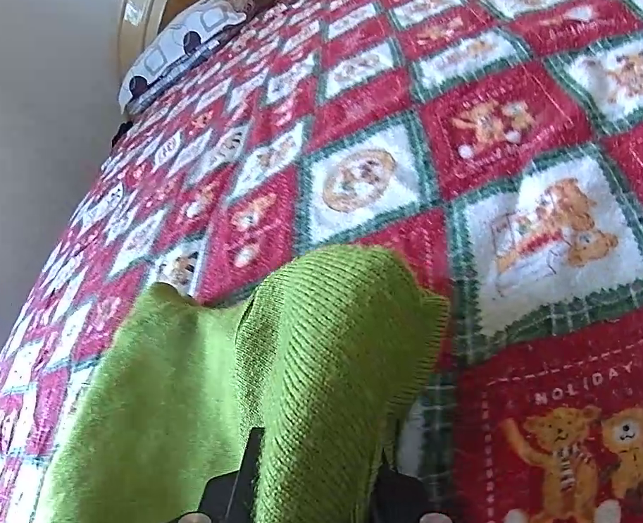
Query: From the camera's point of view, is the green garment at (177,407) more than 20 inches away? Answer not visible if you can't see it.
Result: no
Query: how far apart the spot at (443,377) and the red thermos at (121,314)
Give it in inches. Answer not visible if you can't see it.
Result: not visible
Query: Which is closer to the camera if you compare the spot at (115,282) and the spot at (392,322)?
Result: the spot at (392,322)
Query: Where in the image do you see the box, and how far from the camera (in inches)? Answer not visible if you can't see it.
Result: not visible
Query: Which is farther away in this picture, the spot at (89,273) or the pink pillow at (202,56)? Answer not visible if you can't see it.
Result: not visible
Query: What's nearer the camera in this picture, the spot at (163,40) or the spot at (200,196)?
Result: the spot at (200,196)
